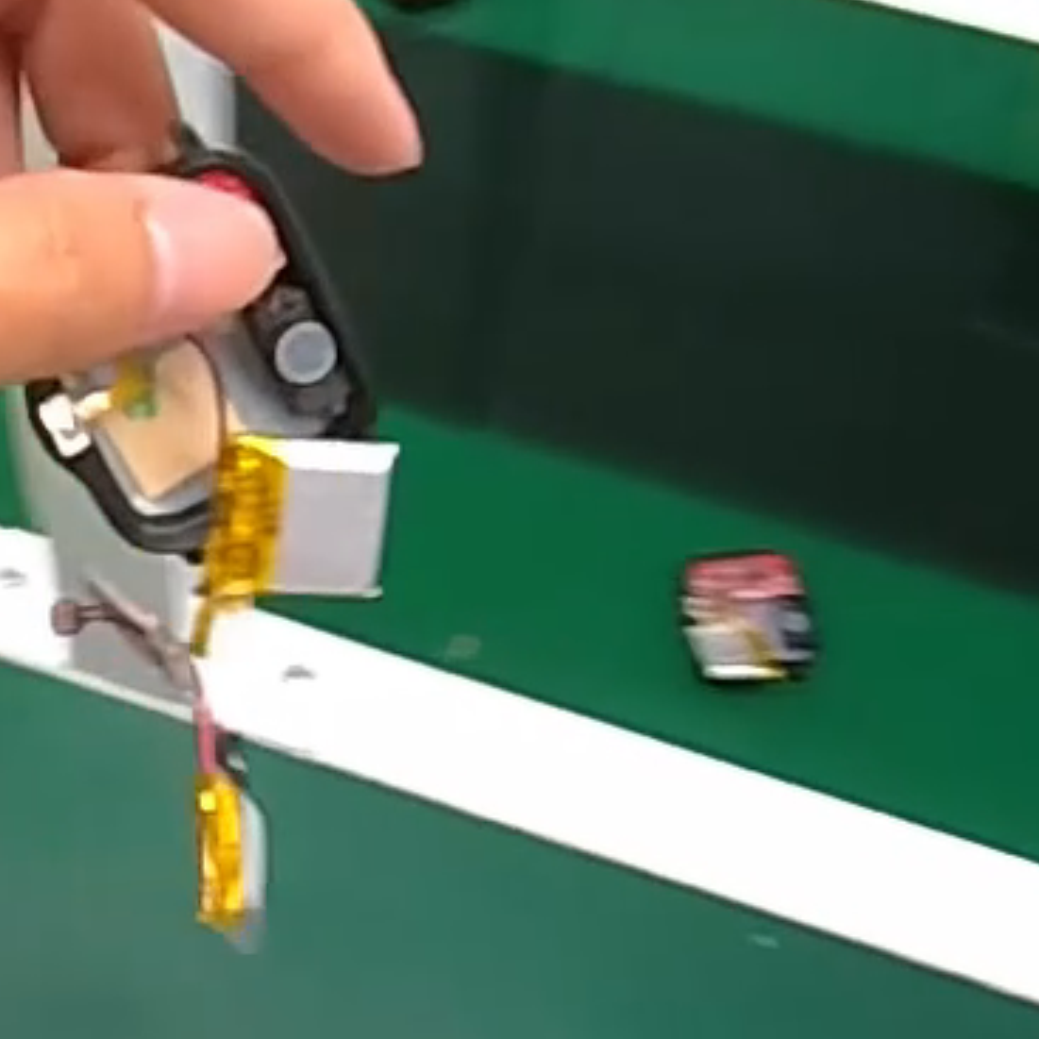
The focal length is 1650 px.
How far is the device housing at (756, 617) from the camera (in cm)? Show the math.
Opposite edges: (680, 616), (812, 616)
Actual size ~ 4.1 cm
Apparent size = 812 - 680 = 132 px
Depth = focal length * actual size / apparent size = 1650 * 4.1 / 132 = 51.2 cm
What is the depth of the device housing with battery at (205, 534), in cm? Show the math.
Opposite edges: (183, 131), (248, 948)
Actual size ~ 10.2 cm
Apparent size = sqrt((248 - 183)**2 + (948 - 131)**2) = 820 px
Depth = focal length * actual size / apparent size = 1650 * 10.2 / 820 = 20.5 cm
